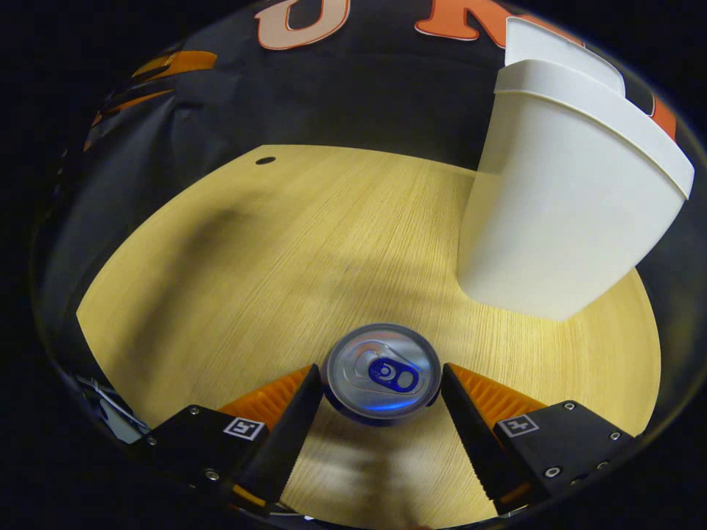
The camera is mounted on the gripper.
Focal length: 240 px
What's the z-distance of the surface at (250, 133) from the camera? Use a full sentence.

The distance between the camera and the surface at (250, 133) comes out to 491mm.

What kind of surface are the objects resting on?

A light wood-grain tabletop

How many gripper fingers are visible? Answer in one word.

Two

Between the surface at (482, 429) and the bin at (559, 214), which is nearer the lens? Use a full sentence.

Of the bin at (559, 214) and the surface at (482, 429), the shallower in depth is the surface at (482, 429).

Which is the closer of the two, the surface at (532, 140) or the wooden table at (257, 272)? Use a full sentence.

Of the two, the surface at (532, 140) and the wooden table at (257, 272), the one nearest the camera is the surface at (532, 140).

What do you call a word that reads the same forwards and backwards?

A palindrome

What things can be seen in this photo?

A drink can between two gripper fingers, a white bin, a table and a dark backdrop with orange shapes on it.

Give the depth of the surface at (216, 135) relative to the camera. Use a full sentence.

From where the picture was taken, the surface at (216, 135) is about 477mm away.

